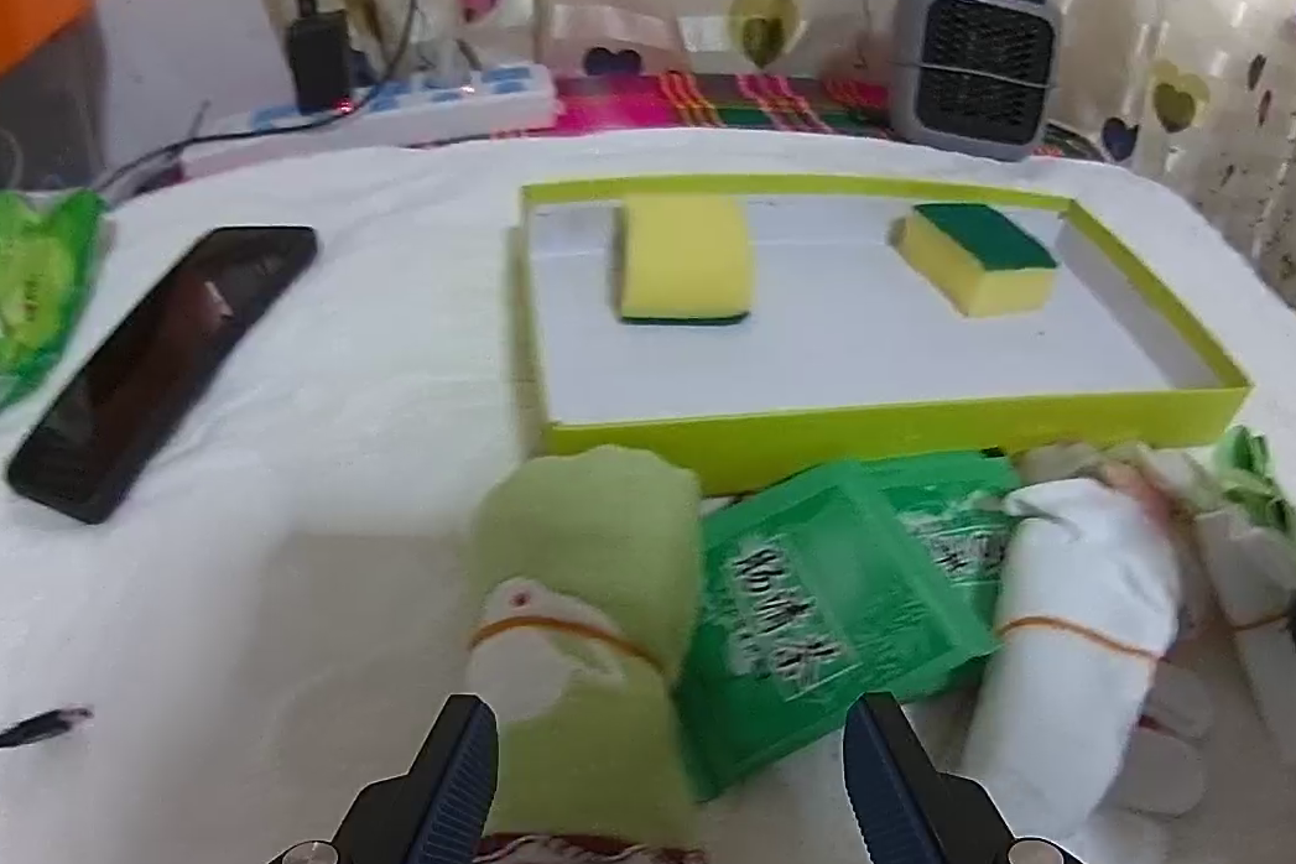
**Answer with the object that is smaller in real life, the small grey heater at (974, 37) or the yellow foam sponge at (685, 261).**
the yellow foam sponge

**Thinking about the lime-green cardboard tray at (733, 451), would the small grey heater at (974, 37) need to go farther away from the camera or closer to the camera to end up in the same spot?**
closer

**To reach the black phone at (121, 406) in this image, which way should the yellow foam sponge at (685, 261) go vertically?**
down

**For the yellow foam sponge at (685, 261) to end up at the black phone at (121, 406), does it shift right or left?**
left

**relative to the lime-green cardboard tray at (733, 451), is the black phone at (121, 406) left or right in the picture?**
left

